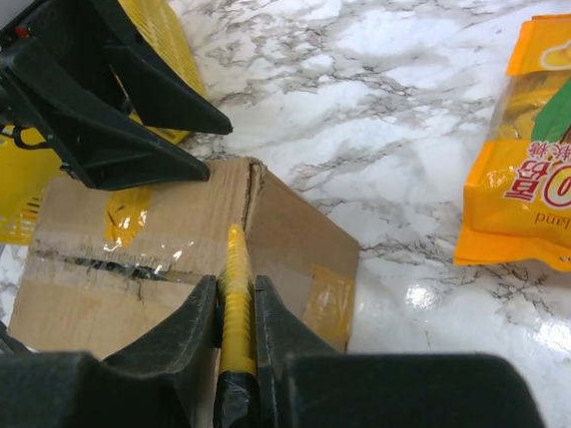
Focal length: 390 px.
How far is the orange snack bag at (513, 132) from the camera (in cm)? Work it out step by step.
True span: about 14.7 cm
Endpoints: (513, 52), (513, 260)
Span in pixels = 260 - 52 = 208 px
Distance = focal length * true span / span in pixels = 390 * 14.7 / 208 = 27.6 cm
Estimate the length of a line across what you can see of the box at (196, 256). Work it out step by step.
True span: about 29.7 cm
Endpoints: (27, 262), (357, 252)
Span in pixels = sqrt((357 - 27)^2 + (262 - 252)^2) = 330 px
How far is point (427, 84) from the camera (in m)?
0.379
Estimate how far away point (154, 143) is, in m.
0.235
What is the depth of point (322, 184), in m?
0.416
